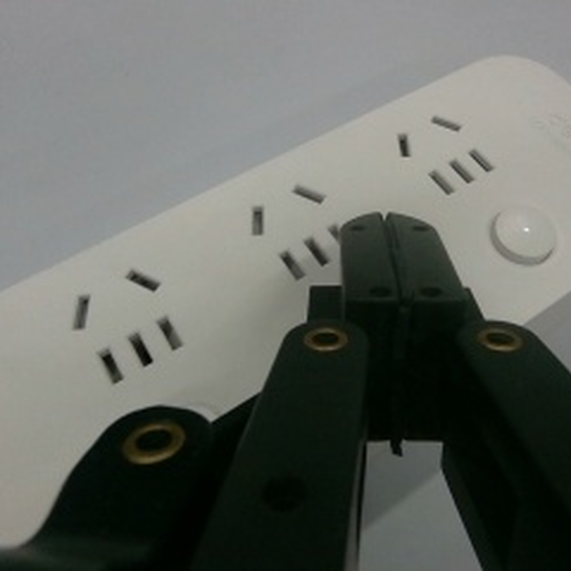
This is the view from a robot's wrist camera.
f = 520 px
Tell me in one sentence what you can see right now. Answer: My black gripper is in front of a white power strip with three groups of socket slots and a round button, against a plain pale grey background.
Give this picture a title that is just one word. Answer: Sockets
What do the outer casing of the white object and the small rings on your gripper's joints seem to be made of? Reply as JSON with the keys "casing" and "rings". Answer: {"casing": "plastic", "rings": "brass-coloured metal"}
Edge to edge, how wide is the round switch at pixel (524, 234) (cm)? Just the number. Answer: 1.5
